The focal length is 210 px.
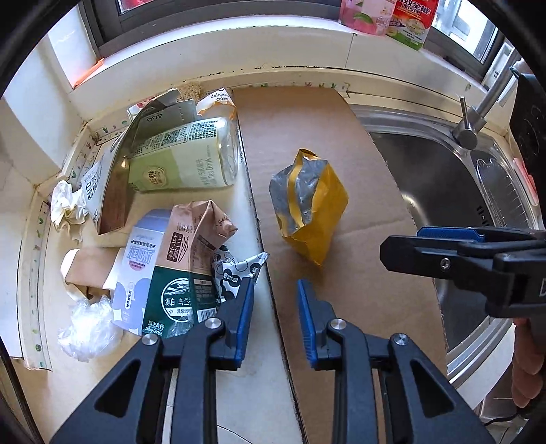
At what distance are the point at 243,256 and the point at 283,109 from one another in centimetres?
19.6

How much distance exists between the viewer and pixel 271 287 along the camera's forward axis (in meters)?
0.166

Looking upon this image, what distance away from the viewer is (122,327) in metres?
0.122

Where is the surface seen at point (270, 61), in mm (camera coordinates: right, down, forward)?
(-3, -247, 236)

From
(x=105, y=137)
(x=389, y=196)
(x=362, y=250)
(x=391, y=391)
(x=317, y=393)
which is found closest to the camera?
(x=391, y=391)

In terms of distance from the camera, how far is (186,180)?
0.172 meters

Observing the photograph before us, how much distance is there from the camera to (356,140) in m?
0.232

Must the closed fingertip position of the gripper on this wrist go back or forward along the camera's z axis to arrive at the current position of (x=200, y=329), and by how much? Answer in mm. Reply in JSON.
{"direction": "back", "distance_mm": 56}

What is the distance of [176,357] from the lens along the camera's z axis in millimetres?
62

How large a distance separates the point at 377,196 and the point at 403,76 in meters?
0.302

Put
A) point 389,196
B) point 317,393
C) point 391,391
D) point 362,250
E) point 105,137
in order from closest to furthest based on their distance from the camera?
point 391,391, point 317,393, point 362,250, point 389,196, point 105,137

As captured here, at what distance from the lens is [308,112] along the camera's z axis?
24.7 cm

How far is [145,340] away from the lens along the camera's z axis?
6.2 centimetres

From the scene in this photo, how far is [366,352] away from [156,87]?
36.2 cm

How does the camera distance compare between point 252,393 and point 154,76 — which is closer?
point 252,393

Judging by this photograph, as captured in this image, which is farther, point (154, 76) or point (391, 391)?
point (154, 76)

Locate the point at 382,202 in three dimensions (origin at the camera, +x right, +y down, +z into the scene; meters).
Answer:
(0.114, -0.030, 0.199)

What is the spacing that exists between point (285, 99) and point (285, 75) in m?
0.048

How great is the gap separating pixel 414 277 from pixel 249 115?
26.1 cm

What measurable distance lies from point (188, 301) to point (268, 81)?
30.4 centimetres

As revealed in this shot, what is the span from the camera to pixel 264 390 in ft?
0.456

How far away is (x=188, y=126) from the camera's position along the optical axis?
0.520 feet

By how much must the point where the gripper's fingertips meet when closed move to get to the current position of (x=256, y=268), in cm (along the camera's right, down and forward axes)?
(-1.1, -0.8, 1.9)

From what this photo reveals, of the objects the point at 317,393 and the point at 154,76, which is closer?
the point at 317,393

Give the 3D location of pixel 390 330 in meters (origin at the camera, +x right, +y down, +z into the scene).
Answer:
(0.104, 0.088, 0.152)

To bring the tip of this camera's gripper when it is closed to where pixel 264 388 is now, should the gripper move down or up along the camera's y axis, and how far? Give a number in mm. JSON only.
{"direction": "down", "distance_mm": 95}

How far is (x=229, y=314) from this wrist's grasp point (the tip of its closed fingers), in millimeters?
46
